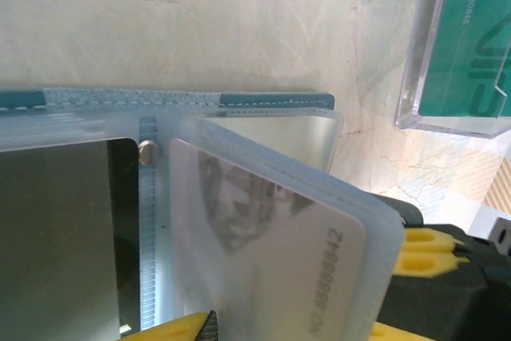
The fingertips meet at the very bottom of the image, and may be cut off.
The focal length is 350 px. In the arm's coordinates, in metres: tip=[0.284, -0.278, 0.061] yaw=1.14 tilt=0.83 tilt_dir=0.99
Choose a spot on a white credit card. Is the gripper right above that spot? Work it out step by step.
White credit card: at (268, 257)
Spot straight below the gripper: (185, 263)
Offset right in the image ≈ -0.007 m, after correcting for the viewing angle (in raw pixels, the point is right of the landing spot)
Offset up in the image ≈ 0.033 m
Image right, in the arm's axes = (cos(yaw), sin(yaw)) = (cos(1.14), sin(1.14)) = (0.418, 0.909)
Image up, in the arm's axes = (-sin(yaw), cos(yaw)) = (-0.909, 0.418)
Move = offset right * image right + offset up * image up = -0.007 * (0.418, 0.909) + 0.033 * (-0.909, 0.418) = (-0.033, 0.007) m
Goal = tip + move = (0.284, -0.278) + (-0.033, 0.007) = (0.251, -0.271) m
Distance to move = sqrt((-0.033)^2 + 0.007^2) = 0.034 m
Lined up (within 0.02 m)? 0.034 >= 0.02, so no
